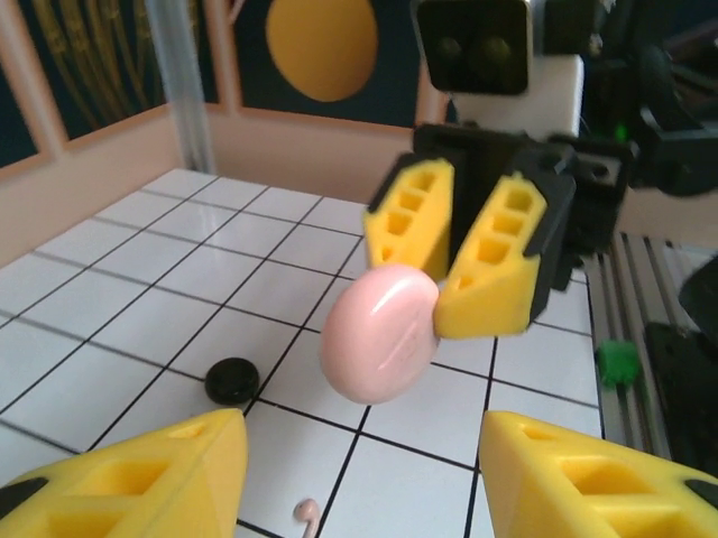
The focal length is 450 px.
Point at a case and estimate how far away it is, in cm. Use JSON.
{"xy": [379, 333], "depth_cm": 13.7}
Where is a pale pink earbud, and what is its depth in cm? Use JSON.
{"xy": [305, 512], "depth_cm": 31.7}
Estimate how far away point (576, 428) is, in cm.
38.6
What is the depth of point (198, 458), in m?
0.07
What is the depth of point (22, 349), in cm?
44.6
